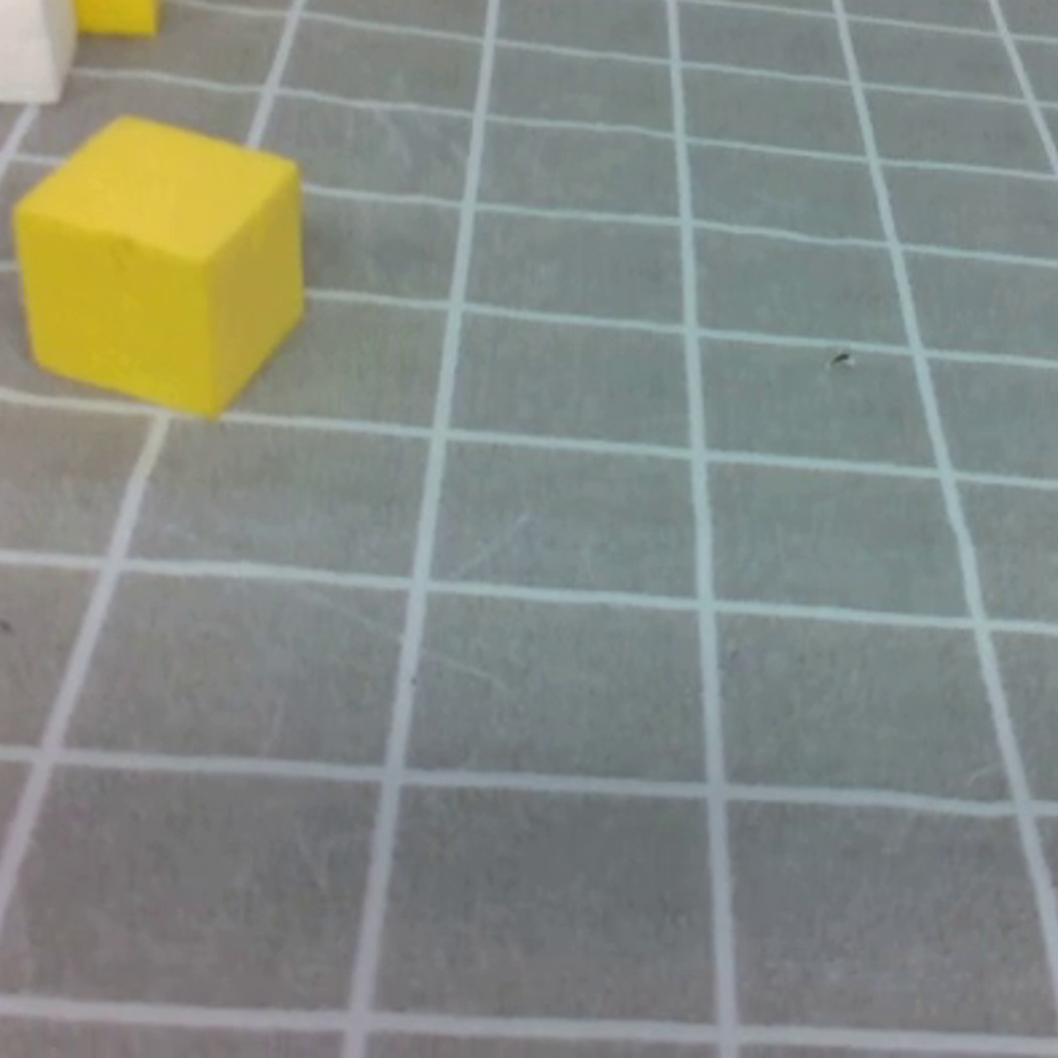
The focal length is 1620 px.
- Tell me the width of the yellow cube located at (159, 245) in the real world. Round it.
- 5 cm.
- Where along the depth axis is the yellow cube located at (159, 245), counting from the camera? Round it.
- 27 cm.
